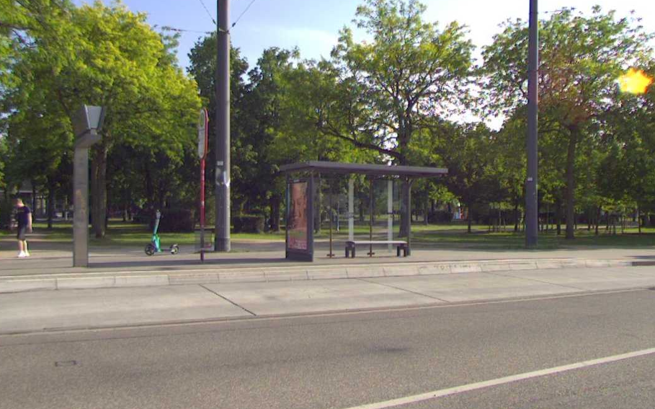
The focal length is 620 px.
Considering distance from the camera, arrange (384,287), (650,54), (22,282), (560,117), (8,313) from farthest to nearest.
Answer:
(560,117) > (650,54) > (384,287) > (22,282) > (8,313)

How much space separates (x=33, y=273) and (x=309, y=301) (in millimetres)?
5409

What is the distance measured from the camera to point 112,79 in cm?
2480

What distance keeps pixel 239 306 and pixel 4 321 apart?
331 centimetres

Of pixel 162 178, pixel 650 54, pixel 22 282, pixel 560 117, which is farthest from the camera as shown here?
pixel 162 178

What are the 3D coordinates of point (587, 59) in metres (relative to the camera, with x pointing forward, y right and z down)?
(28.19, 11.61, -6.25)

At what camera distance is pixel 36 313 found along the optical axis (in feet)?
27.6

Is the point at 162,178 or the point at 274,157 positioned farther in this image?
the point at 162,178

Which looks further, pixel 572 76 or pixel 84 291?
pixel 572 76

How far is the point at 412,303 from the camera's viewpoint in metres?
10.4

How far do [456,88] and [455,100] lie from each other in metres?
2.25

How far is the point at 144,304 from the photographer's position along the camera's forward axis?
9.40 m

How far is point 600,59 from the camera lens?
32.6 metres

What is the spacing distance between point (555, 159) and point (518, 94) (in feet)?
15.8

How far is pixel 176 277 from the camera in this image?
11.6 meters

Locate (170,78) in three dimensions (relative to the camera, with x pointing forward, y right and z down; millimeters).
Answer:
(28575, -7386, -5676)

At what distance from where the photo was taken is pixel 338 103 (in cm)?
3066

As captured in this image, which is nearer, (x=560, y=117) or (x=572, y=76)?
(x=572, y=76)

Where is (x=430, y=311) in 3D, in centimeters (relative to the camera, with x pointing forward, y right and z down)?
(963, 160, 160)

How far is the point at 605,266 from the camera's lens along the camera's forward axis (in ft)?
56.3

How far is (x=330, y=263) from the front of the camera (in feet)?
47.4

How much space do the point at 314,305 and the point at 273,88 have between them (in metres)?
38.9

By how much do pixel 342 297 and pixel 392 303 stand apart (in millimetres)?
957
